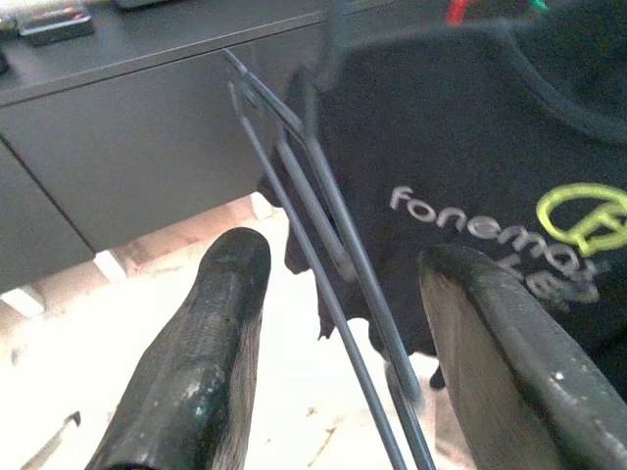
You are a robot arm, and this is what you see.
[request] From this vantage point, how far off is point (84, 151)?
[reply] Maybe 616 millimeters.
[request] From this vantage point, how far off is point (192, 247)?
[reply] Maybe 1052 millimeters.
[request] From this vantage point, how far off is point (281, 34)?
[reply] Maybe 626 millimeters.
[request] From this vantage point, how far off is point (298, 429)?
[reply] Maybe 795 millimeters.
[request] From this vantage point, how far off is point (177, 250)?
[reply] Maybe 1046 millimeters.
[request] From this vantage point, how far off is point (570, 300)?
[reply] Maybe 343 millimeters.
